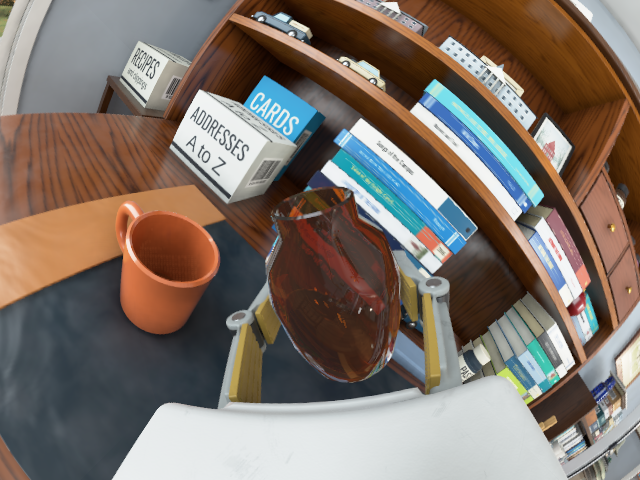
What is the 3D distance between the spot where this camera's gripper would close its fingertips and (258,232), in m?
0.23

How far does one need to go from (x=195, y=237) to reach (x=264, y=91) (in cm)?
45.9

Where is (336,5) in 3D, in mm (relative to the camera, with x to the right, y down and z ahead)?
(30, -423, 289)

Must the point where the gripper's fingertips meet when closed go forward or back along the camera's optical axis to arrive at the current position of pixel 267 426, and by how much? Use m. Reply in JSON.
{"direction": "back", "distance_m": 0.127}

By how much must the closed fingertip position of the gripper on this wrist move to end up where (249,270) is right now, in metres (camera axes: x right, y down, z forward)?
(-0.097, 0.003, 0.110)

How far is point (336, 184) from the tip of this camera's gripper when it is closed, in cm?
20.8

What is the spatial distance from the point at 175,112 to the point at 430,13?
2.401 ft

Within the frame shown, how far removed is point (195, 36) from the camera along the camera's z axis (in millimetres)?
612

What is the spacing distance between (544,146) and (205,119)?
2.027 ft

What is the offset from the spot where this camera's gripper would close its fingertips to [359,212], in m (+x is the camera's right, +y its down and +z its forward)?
(0.044, -0.073, 0.174)

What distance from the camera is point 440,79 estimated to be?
32.1 centimetres

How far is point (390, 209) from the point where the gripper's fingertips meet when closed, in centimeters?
19.9

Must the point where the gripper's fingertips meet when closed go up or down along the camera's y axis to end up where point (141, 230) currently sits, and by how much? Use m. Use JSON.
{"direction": "up", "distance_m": 0.040}

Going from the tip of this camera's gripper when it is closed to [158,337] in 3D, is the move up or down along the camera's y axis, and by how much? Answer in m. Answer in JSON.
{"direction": "down", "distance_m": 0.041}

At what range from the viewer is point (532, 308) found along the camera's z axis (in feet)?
1.29

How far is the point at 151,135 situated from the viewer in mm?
344

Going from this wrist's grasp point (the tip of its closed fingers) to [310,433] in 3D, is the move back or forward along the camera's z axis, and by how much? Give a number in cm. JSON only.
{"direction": "back", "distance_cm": 13.0}

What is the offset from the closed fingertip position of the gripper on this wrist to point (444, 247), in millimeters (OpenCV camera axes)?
(171, -22, 155)

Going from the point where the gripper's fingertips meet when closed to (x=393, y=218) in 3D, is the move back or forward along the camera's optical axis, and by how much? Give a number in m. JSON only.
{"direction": "forward", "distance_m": 0.166}

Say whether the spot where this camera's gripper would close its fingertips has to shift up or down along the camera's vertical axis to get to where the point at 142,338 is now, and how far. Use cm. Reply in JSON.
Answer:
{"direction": "down", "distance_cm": 4.0}
